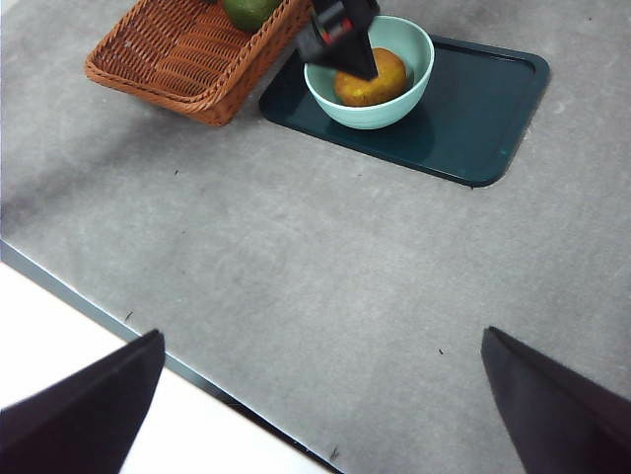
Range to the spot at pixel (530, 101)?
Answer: From the lens, the spot at pixel (530, 101) is about 16.5 inches away.
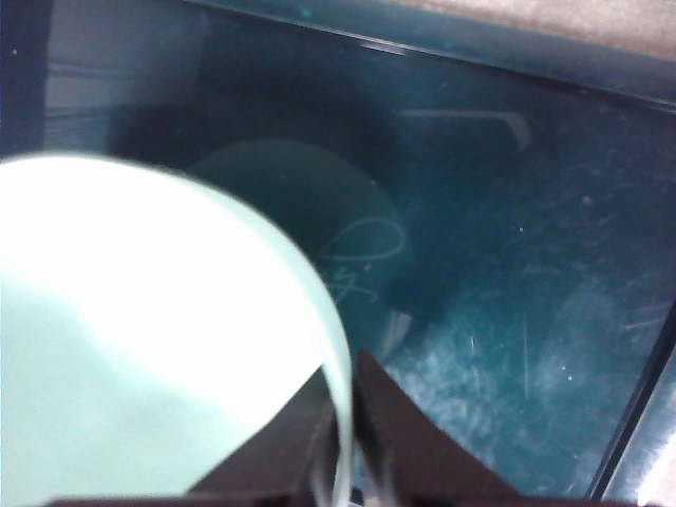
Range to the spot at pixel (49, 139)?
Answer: From the lens, the spot at pixel (49, 139) is about 6.3 inches away.
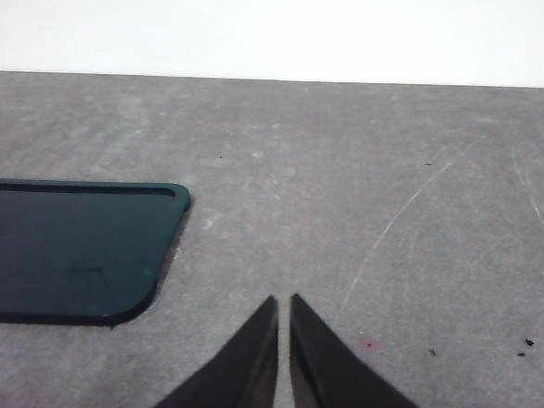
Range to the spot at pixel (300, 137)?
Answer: From the lens, the spot at pixel (300, 137) is about 20.0 inches away.
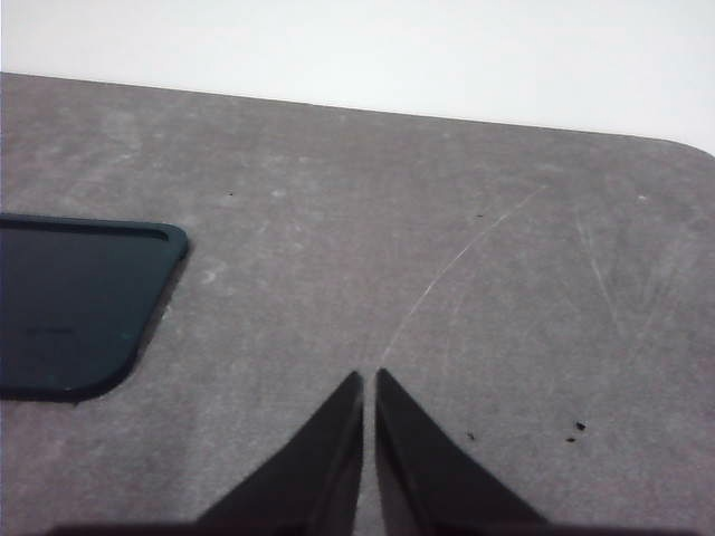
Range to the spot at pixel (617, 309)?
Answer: From the lens, the spot at pixel (617, 309) is about 14.3 inches away.
